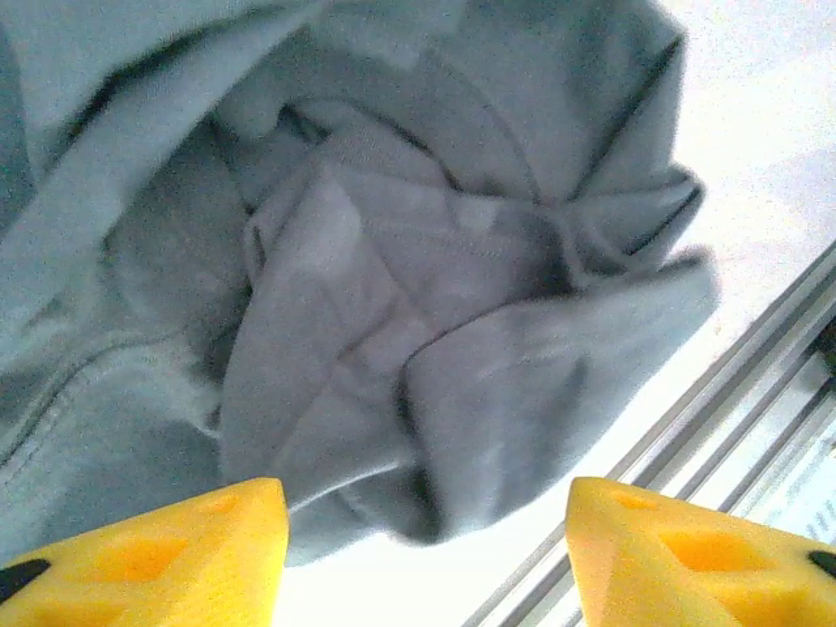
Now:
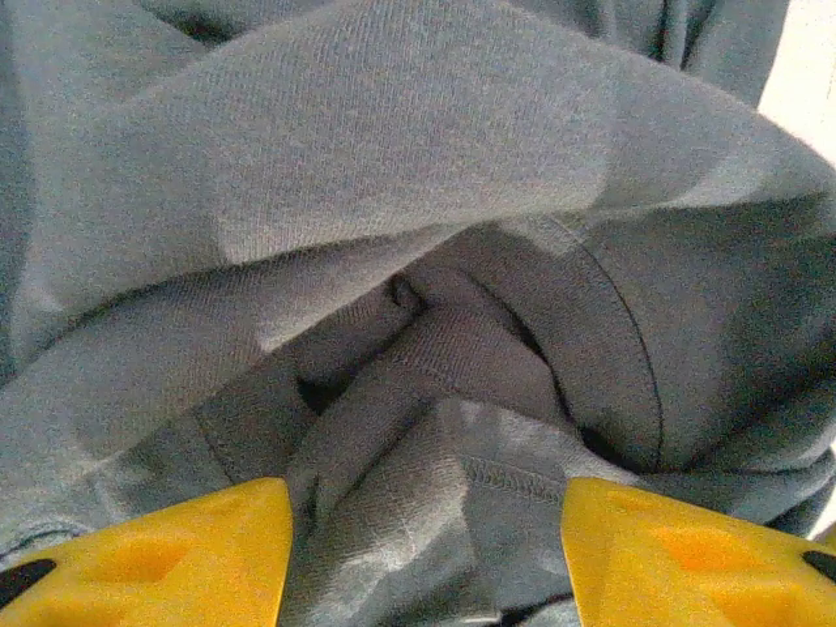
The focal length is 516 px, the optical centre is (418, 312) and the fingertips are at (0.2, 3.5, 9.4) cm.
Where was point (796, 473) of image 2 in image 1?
[656, 190]
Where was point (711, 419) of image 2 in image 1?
[572, 157]
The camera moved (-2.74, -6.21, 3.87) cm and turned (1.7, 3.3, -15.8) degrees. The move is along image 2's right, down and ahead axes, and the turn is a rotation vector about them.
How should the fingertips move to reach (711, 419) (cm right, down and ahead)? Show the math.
Match in image 1: (572, 157)
Lens distortion: small
With the camera's turn undone = (572, 157) rotated by (-1.7, -3.3, 15.8) degrees = (573, 218)
Parallax in y = 218 - 419 = -201 px
Pixels from centre = 218 - 312 = -94 px
Depth = (focal length * move down - pixels from centre * move ahead) / parallax = (516 * (-6.21) - (-94) * 3.87) / (-201) = (-3204.36 - (-363.78)) / (-201) = -2840.58 / (-201) = 14.1 cm
Right of the camera = (x - centre x) * depth / focal length = (711 - 418) * 14.1 / 516 = 8.0 cm
Down from the camera = (y - centre y) * depth / focal length = (419 - 312) * 14.1 / 516 = 2.9 cm
Offset = (right, down, depth) - fingertips = (8.0, 2.9, 14.1) - (0.2, 3.5, 9.4) = (7.8, -0.6, 4.7) cm
If I closed now, would that point be between the fingertips? no
